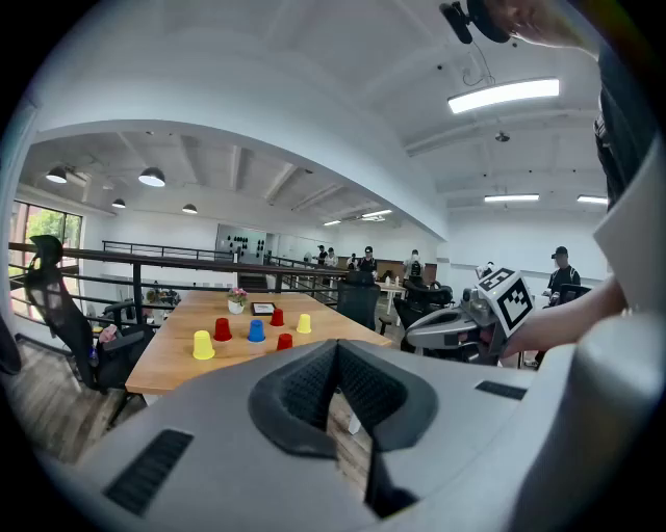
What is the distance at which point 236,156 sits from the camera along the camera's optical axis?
316.3 cm

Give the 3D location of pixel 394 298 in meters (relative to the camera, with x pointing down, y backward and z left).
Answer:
(0.279, -1.201, -0.496)

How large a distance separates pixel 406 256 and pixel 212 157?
21.278 feet

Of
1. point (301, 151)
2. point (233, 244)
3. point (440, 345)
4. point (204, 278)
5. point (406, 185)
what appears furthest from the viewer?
point (233, 244)

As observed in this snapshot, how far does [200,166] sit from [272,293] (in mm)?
5048

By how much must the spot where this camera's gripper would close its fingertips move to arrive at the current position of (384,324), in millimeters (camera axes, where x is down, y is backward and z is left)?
(512, -1258, -467)

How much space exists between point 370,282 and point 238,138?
6.606 ft

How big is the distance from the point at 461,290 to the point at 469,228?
5.768 ft

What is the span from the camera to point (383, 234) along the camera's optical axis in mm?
5589

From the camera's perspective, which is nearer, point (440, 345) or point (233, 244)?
point (440, 345)

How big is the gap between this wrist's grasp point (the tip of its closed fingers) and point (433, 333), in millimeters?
148

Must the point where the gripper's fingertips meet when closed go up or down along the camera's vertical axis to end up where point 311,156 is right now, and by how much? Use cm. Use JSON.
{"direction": "up", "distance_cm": 120.6}

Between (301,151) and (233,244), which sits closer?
(301,151)

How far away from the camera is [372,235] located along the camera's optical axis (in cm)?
569.6

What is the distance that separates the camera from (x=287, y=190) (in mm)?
5120

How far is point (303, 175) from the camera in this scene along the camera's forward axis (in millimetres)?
4159

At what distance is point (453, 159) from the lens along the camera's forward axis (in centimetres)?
232.8

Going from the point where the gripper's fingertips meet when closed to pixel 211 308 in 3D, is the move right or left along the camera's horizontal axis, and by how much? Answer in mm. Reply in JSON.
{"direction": "left", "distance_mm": 704}

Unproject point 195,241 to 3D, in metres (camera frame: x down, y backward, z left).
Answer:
(-0.829, -4.606, 5.044)

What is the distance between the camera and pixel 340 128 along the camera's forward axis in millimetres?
1684

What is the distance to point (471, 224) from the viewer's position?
3447 millimetres

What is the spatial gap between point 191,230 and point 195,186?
156.5cm

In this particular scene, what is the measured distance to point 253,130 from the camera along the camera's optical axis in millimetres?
1090

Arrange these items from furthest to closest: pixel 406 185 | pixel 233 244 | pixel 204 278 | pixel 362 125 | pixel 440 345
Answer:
pixel 233 244, pixel 204 278, pixel 406 185, pixel 362 125, pixel 440 345

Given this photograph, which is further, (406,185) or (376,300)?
(406,185)

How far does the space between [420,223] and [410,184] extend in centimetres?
85.7

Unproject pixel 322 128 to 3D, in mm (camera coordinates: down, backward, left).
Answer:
(-1634, -1529, 136)
